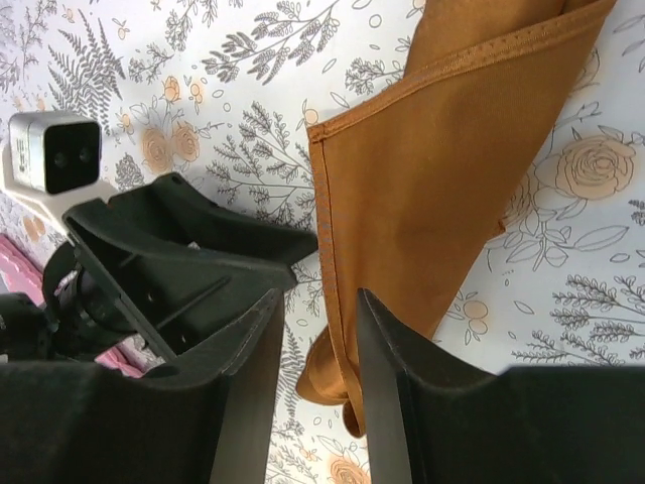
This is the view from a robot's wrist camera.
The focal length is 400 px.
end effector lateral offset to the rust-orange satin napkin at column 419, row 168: 1.7 in to the right.
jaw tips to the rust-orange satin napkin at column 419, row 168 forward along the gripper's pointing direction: 2.1 in.
